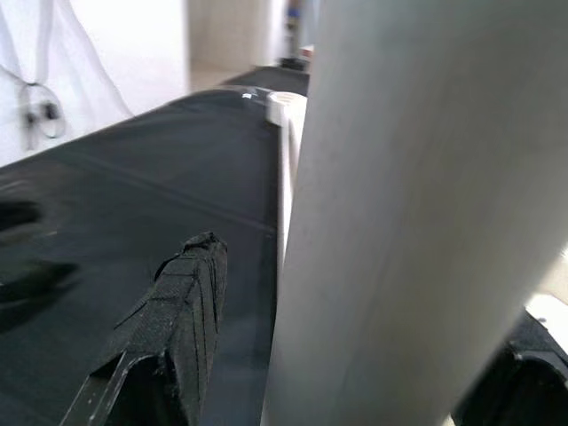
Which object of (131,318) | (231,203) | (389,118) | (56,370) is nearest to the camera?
(389,118)

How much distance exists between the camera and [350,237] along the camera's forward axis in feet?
0.186

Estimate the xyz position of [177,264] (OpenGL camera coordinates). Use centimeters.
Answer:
(-2.5, -1.3, -8.4)

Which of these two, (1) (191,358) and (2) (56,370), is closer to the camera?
(1) (191,358)

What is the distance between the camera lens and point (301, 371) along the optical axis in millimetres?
69

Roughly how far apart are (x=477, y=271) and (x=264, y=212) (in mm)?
346

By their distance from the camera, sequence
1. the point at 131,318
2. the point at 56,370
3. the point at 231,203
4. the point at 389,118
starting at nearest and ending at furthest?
the point at 389,118 < the point at 131,318 < the point at 56,370 < the point at 231,203

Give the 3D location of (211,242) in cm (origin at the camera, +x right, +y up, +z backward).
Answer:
(-2.0, -0.9, -9.9)

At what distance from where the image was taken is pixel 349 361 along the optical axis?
0.203 ft

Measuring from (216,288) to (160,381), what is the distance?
1.31 inches

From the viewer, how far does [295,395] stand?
0.071 metres

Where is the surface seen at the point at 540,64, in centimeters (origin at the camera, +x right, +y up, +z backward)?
(2.7, 1.5, -3.7)

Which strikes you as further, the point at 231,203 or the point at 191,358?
the point at 231,203

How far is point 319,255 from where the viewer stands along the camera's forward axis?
0.204 feet

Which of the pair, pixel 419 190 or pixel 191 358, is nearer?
pixel 419 190

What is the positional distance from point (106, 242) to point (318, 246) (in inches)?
12.24

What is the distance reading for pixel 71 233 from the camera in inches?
12.86

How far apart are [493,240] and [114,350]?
6.3 cm

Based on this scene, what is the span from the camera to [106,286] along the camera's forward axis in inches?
11.05

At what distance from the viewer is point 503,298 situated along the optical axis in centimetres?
5.5

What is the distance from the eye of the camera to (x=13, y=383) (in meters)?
0.213

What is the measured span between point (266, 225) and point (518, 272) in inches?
12.87
